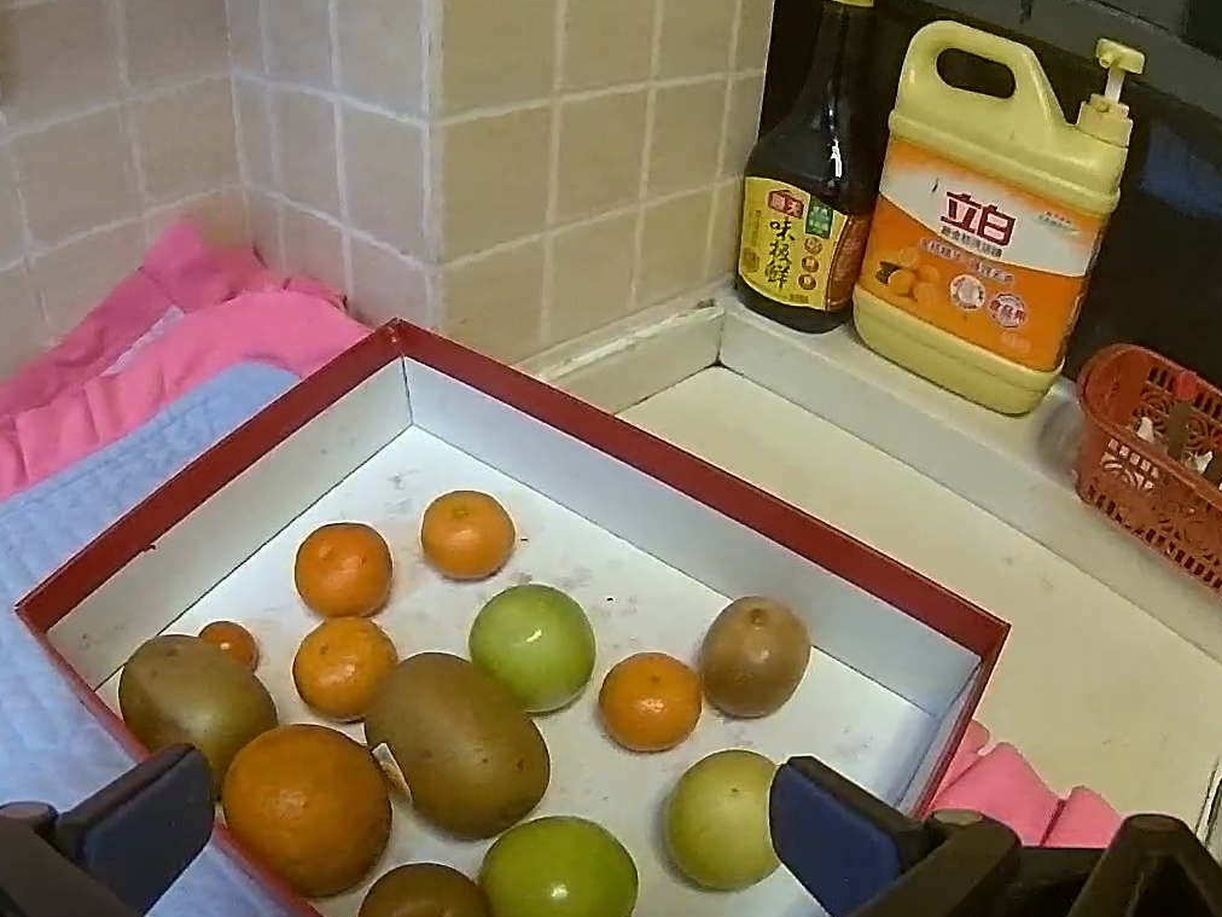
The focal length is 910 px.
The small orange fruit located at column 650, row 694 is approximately 3.8 centimetres in width.
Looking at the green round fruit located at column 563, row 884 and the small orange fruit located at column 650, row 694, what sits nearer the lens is the green round fruit.
